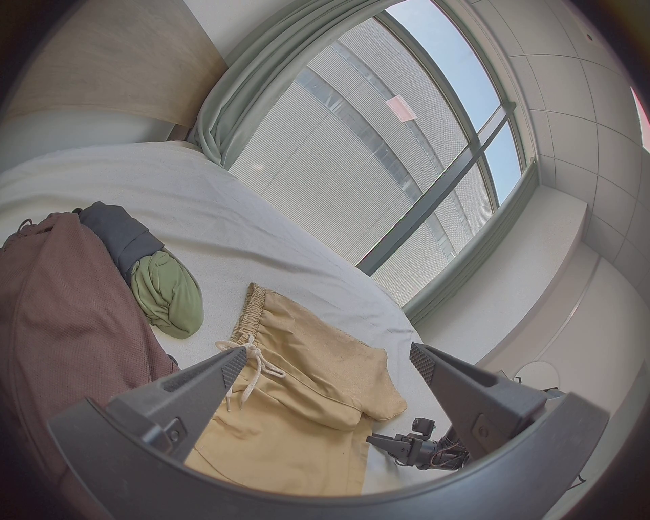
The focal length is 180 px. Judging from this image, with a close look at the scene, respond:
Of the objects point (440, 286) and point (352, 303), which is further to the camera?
point (440, 286)

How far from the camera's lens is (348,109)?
914mm

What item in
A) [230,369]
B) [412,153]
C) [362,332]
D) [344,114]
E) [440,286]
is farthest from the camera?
[440,286]

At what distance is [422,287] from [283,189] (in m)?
1.656

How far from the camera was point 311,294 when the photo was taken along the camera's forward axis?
0.533 meters

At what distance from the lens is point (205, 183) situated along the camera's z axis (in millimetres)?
546

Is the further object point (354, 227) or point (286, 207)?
point (354, 227)

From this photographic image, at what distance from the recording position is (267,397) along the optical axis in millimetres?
195

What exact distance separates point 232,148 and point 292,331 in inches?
40.60

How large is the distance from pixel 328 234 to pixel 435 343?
5.304 feet

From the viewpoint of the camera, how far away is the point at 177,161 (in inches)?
19.29

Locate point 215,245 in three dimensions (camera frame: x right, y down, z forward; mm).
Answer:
(-253, -32, 364)

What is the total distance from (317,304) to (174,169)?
2.196 ft

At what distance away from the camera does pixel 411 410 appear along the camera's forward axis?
378 millimetres

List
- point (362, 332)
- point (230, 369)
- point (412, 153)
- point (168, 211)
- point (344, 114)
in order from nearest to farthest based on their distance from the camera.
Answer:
1. point (230, 369)
2. point (168, 211)
3. point (362, 332)
4. point (344, 114)
5. point (412, 153)

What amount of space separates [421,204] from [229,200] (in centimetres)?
141.3

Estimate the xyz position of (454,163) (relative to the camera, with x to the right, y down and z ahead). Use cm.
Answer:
(116.2, -86.3, 121.5)

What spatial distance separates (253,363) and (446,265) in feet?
6.591

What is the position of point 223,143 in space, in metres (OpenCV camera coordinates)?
(-0.561, -0.643, 0.771)

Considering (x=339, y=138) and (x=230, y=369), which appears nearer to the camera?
(x=230, y=369)

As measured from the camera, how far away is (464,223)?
1.438 meters

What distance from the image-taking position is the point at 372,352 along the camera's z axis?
19.45 inches

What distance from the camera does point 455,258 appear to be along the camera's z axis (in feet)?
5.067
